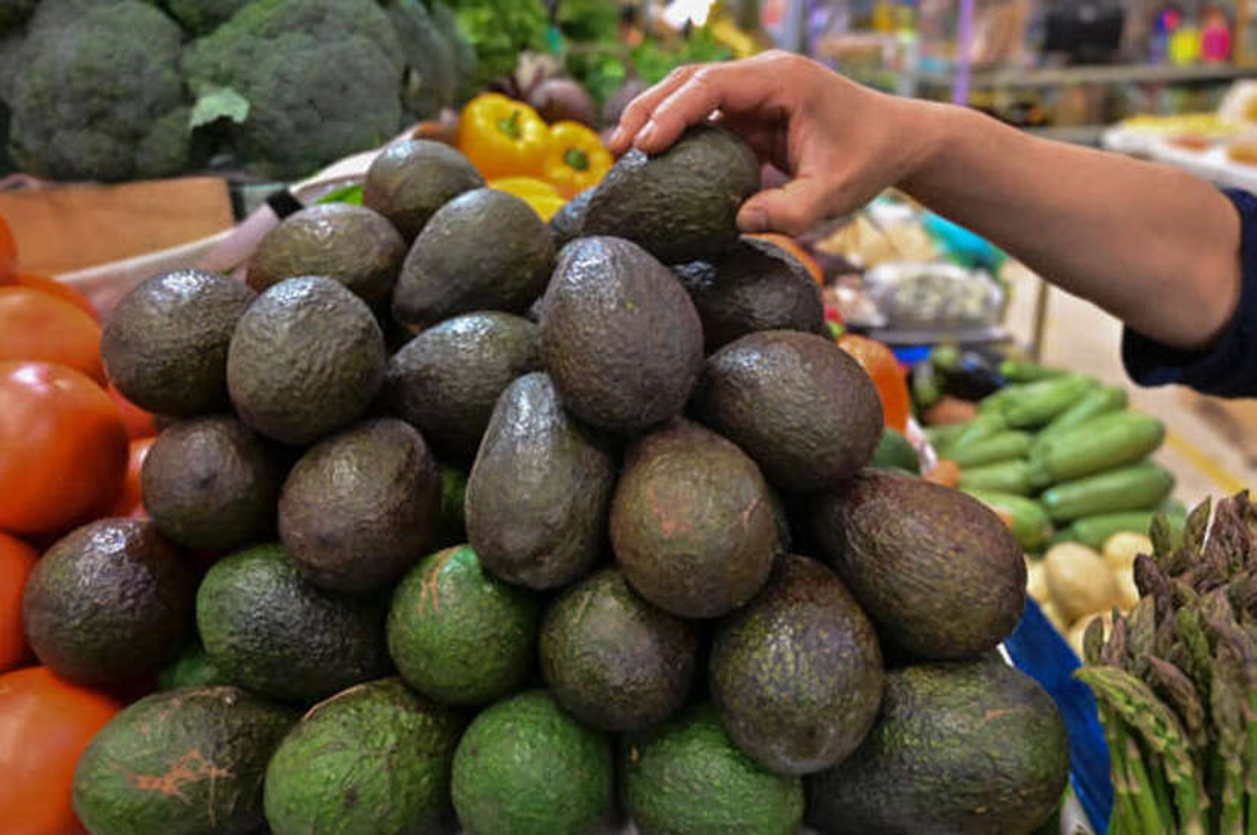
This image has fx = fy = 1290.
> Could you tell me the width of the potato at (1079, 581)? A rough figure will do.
2 inches
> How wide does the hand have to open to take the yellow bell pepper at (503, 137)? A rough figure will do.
3 inches
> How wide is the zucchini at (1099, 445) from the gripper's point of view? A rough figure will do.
2 inches
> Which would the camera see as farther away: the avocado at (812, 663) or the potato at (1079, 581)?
The potato
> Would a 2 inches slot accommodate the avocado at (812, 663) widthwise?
No
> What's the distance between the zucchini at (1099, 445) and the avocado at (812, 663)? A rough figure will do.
29 inches
